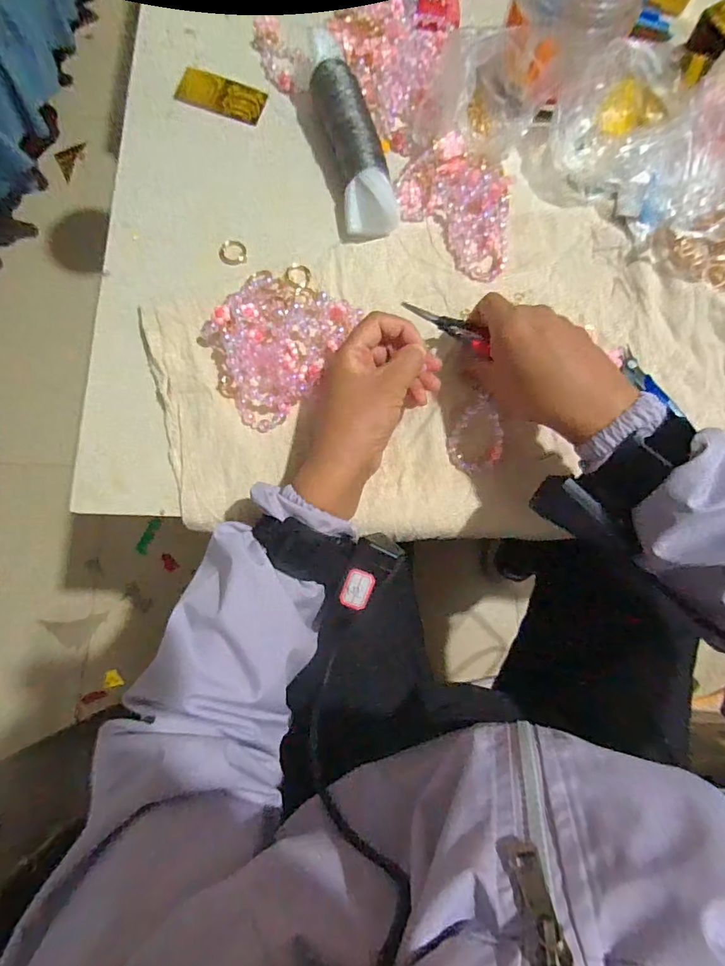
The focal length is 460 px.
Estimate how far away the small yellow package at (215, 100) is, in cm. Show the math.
Edge pixels: (179, 82), (263, 111)
Physical span ≈ 8.5 cm
Span in the image = √((263 - 179)² + (111 - 82)²) = 89 px
Distance = focal length · physical span / span in the image = 460 · 8.5 / 89 = 43.9 cm
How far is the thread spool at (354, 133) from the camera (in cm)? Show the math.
Edge pixels: (321, 27), (376, 239)
Physical span ≈ 19.6 cm
Span in the image = √((376 - 321)² + (239 - 27)²) = 219 px
Distance = focal length · physical span / span in the image = 460 · 19.6 / 219 = 41.2 cm
